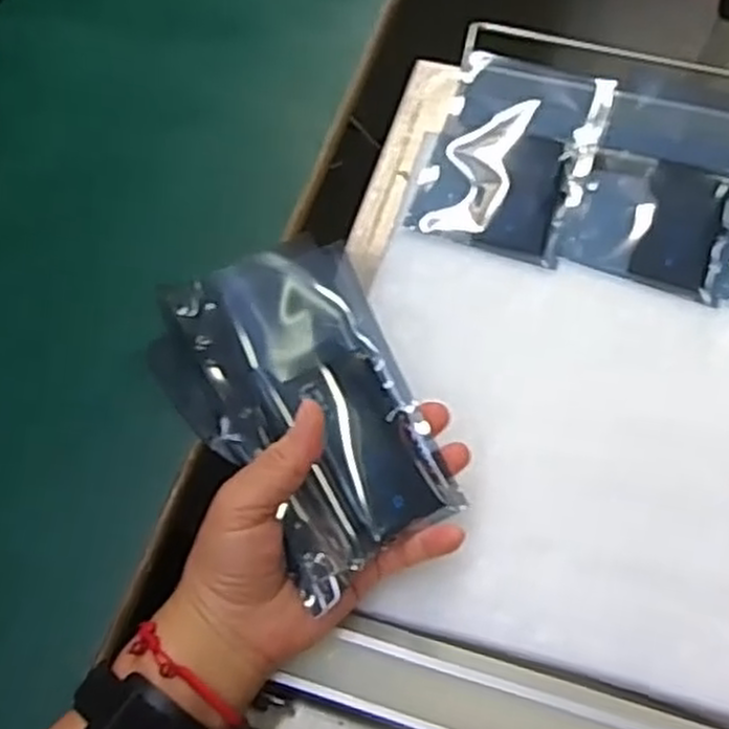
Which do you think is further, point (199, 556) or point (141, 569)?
point (141, 569)

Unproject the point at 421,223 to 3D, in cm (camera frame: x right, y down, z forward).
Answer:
(3.4, -8.5, 50.8)

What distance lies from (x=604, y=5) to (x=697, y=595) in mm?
1646

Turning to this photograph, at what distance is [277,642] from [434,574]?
0.09 metres

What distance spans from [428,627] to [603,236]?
263 millimetres

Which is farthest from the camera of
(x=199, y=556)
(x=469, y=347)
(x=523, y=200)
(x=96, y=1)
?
(x=96, y=1)

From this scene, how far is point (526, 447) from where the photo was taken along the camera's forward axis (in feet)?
1.43

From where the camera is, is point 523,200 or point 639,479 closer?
point 639,479

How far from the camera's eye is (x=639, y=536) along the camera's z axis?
418 millimetres

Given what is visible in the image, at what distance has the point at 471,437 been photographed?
43.5cm

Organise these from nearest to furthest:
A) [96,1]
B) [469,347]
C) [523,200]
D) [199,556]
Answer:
[199,556]
[469,347]
[523,200]
[96,1]

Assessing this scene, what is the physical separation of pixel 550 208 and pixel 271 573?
0.977 ft

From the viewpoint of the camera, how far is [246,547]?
0.33m

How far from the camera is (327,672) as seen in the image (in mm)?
374

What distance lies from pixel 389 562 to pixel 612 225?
26.0 cm

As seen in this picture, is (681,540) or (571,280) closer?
(681,540)

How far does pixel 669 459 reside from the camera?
43.7cm

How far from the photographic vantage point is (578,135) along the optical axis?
53.5cm

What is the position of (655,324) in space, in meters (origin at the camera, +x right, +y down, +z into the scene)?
(0.165, -0.022, 0.481)

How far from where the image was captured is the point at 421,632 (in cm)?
38.9

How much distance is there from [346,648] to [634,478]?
17.5 centimetres

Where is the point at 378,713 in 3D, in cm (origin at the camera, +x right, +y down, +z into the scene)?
(0.7, 16.7, 38.0)

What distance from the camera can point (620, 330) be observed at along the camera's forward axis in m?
0.48
